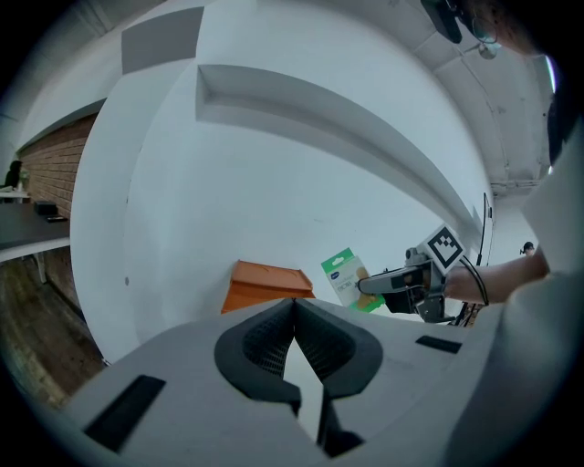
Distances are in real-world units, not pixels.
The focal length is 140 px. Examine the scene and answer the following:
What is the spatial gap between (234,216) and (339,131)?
0.641 metres

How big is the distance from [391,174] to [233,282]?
36.95 inches

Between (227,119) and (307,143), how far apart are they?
0.368m

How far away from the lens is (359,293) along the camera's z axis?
0.786 feet

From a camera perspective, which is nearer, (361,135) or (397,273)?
(397,273)

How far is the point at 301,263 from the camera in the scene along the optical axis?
57.5 cm

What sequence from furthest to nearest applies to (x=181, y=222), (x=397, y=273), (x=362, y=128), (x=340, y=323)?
(x=362, y=128), (x=181, y=222), (x=397, y=273), (x=340, y=323)

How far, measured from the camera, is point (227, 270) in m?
0.508

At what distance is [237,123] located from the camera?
0.476 m

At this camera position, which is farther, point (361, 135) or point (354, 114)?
point (361, 135)

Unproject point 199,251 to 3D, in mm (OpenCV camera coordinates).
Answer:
(-372, 77, 479)

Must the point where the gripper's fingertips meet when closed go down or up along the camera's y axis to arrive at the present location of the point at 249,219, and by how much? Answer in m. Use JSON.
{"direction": "up", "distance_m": 0.102}

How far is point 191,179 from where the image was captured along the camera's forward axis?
0.453 meters

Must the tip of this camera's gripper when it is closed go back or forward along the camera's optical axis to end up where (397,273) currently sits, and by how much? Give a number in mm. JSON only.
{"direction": "forward", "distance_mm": 88}

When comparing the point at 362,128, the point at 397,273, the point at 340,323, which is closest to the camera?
the point at 340,323

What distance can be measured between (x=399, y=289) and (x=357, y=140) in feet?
2.396

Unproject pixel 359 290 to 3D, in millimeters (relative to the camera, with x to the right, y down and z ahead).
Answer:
(126, 112, 237)

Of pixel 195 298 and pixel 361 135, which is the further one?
pixel 361 135

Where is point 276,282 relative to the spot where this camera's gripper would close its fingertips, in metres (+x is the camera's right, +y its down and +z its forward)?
(-0.062, 0.110, 0.319)

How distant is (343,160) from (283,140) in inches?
11.61

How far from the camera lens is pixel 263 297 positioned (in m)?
0.397

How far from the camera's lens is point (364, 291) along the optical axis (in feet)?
0.737

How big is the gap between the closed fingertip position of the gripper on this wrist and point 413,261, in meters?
0.253

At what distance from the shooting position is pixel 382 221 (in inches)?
26.13

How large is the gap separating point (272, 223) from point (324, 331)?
48.8cm

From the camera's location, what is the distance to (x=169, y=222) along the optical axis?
442 millimetres

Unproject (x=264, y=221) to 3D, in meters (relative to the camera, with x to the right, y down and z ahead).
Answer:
(-0.116, -0.042, 0.531)
